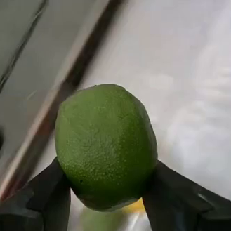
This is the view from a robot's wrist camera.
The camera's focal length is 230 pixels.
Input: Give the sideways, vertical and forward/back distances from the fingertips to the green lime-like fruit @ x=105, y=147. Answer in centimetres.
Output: left by 0.2 centimeters, up by 2.0 centimeters, back by 1.8 centimeters
